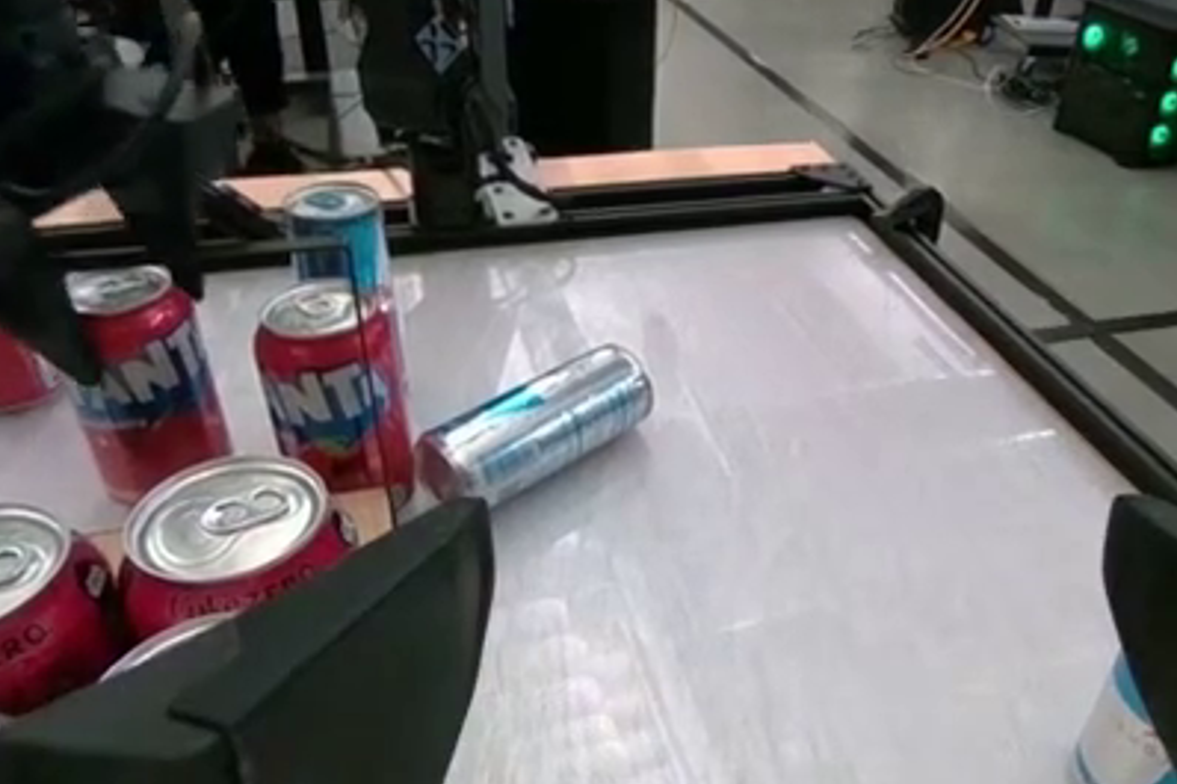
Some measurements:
1. In image coordinates where y increases downward, which object has the smaller y value: the silver-topped can @ (238, 531) or the slim blue-and-silver can @ (1125, 782)?
the silver-topped can
2. To slide the silver-blue can @ (510, 442) until it touches the slim blue-and-silver can @ (1125, 782), which way, right or left, must the silver-blue can @ (510, 442) be pushed as seen in the image?
right
3. A person stands opposite the camera, facing it. Is 'reach right from the red can @ (146, 406)' the right advice for getting the slim blue-and-silver can @ (1125, 782)?
no
4. Should the camera swing left or right to carry the red can @ (146, 406) away from the centre of the view?
right
5. If the gripper ignored the item closer to the image's bottom edge, which of the slim blue-and-silver can @ (1125, 782) or the silver-topped can @ (238, 531) would it pick?
the silver-topped can
6. Two claims: the silver-blue can @ (510, 442) is to the left of the silver-topped can @ (238, 531), or the silver-blue can @ (510, 442) is to the right of the silver-topped can @ (238, 531), from the camera's view. Which direction appears in the true claim: right or left?
right
